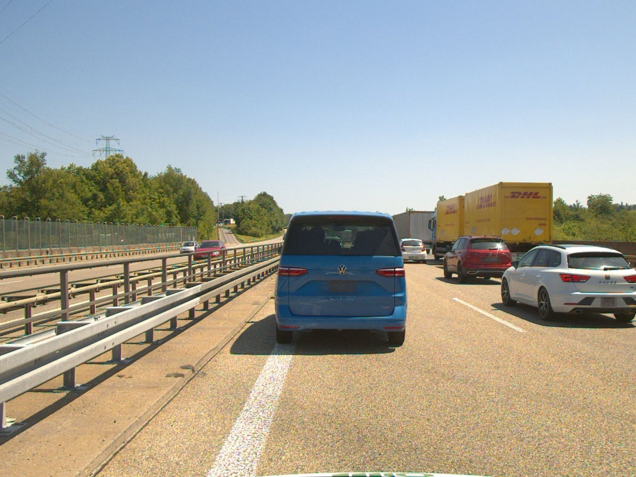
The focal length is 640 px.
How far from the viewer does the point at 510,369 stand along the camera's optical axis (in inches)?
295

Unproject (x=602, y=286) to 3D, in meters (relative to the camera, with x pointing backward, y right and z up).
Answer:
(-11.45, 5.18, -0.84)

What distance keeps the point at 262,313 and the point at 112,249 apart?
63.0 meters

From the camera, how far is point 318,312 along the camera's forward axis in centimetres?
875

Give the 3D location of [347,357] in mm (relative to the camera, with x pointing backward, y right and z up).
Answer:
(-8317, 381, -1464)

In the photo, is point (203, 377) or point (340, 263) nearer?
point (203, 377)

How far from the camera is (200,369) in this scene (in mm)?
7436

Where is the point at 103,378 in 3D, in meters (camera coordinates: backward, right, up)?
(-6.60, -2.16, -1.35)

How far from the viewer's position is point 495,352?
859cm

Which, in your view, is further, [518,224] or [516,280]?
[518,224]

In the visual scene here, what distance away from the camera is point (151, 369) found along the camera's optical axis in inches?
279

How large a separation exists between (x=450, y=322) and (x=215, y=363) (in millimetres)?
5394

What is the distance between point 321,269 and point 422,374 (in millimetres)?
2124

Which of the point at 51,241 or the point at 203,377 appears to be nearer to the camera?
the point at 203,377

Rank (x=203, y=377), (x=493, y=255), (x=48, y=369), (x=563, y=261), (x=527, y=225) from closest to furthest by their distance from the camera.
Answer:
(x=48, y=369), (x=203, y=377), (x=563, y=261), (x=493, y=255), (x=527, y=225)

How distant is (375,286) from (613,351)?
136 inches

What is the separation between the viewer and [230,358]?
27.0ft

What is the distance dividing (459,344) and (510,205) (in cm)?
2148

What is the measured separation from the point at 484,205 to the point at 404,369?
84.4 feet

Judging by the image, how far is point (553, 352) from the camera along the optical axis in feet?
28.4

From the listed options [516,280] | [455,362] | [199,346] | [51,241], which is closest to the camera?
[455,362]

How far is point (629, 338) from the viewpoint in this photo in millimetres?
9950

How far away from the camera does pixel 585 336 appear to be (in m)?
10.1
